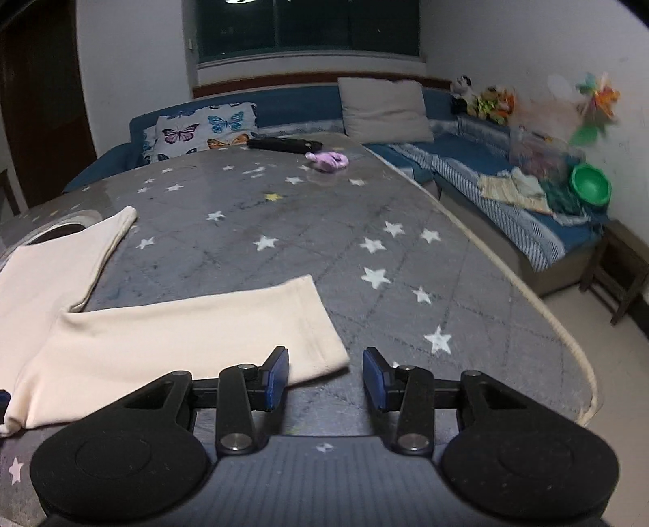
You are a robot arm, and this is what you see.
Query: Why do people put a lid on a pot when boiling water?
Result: The lid keeps heat in, so the water boils sooner.
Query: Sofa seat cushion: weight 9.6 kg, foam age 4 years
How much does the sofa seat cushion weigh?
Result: 9.6 kg
Query: Which one is deeper in the image, the butterfly pillow near <203, 134> or the grey pillow near <385, 110>?
Result: the grey pillow
Query: Please tell me the depth of the spot at <269, 38> as seen from the camera.
Result: approx. 1.97 m
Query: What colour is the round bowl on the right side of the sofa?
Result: Green
Query: i need the depth for the spot at <390, 414>
Result: approx. 0.16 m
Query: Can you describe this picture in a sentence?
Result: A robot gripper is in front of a table with a star-patterned grey cover and a cream cloth on it, with a blue corner sofa behind.
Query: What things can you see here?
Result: There is a gripper, a table with a grey cover, a cream cloth, a black remote, a small purple object, a blue sofa, pillows, soft toys, a pinwheel and a green bowl.
